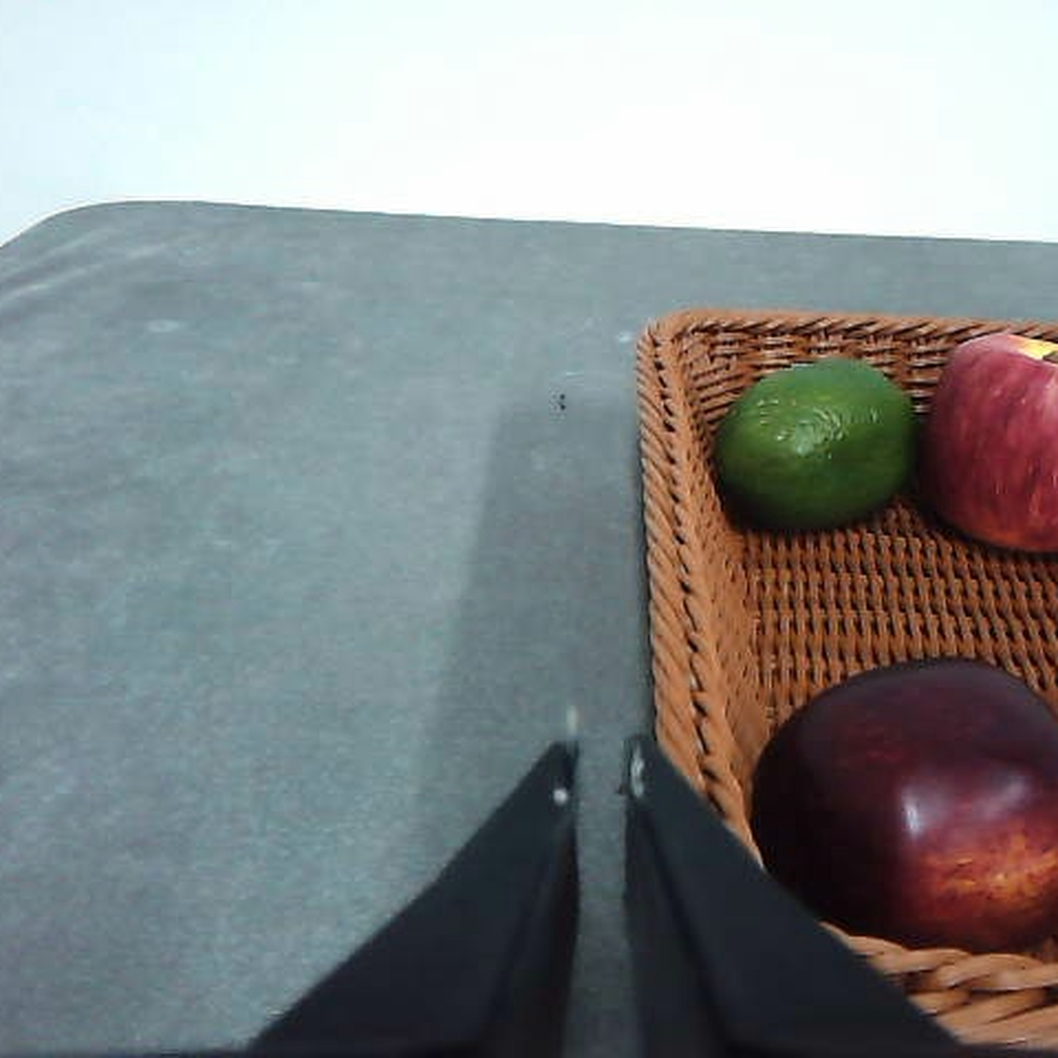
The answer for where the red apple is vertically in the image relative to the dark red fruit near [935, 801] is up.
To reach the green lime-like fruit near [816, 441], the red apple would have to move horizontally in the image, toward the left.
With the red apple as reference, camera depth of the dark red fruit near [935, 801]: closer.
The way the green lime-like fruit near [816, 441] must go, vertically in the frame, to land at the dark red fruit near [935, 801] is down.
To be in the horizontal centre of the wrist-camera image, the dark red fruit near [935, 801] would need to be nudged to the left.
